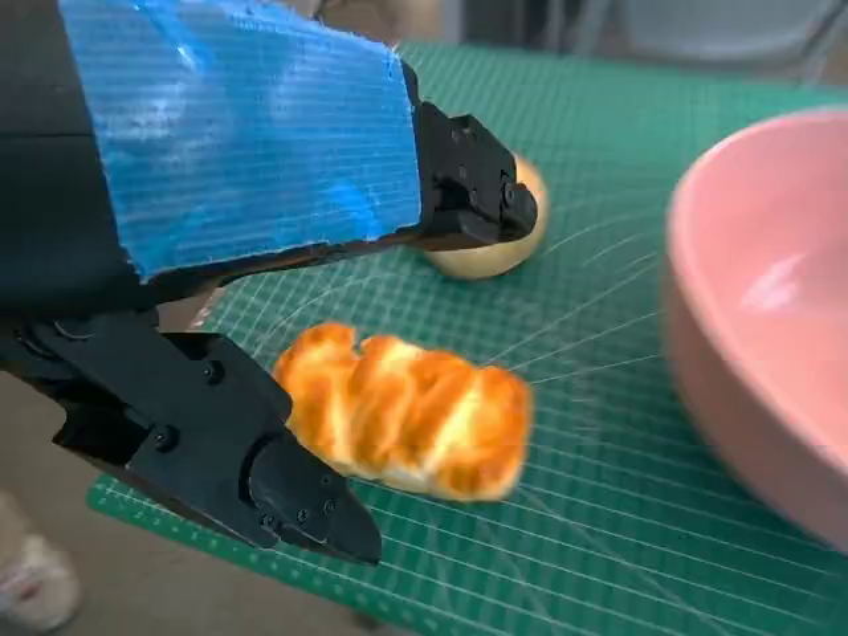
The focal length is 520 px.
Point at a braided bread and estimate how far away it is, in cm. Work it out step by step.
Pixel: (404, 412)
Edge pixels: (382, 482), (417, 346)
Apparent size = √((417 − 382)² + (482 − 346)²) = 140 px
Real size ≈ 5.6 cm
Depth = focal length × real size ÷ apparent size = 520 × 5.6 ÷ 140 = 20.8 cm
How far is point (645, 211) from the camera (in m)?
0.31
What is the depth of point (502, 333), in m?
0.27
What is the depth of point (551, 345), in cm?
26.1
